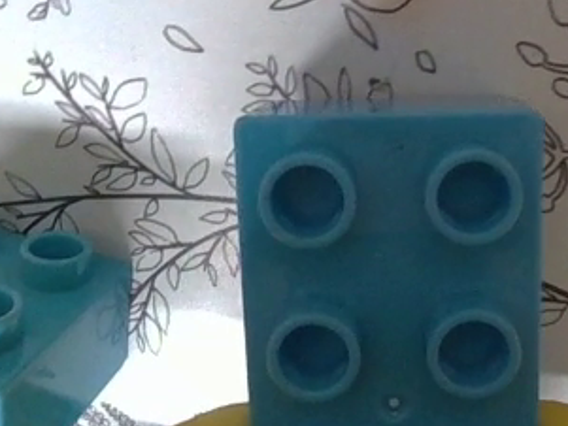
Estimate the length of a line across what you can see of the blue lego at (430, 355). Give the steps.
True size ≈ 3.2 cm
Edge pixels: (248, 355), (538, 355)
Apparent size = 538 − 248 = 290 px
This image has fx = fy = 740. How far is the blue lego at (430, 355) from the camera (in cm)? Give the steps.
Depth = focal length × true size ÷ apparent size = 740 × 3.2 ÷ 290 = 8.2 cm
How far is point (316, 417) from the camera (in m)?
0.08
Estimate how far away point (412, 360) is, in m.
0.08
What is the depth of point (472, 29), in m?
0.09
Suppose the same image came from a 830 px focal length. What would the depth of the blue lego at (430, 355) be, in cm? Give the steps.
Depth = focal length × true size ÷ apparent size = 830 × 3.2 ÷ 290 = 9.2 cm
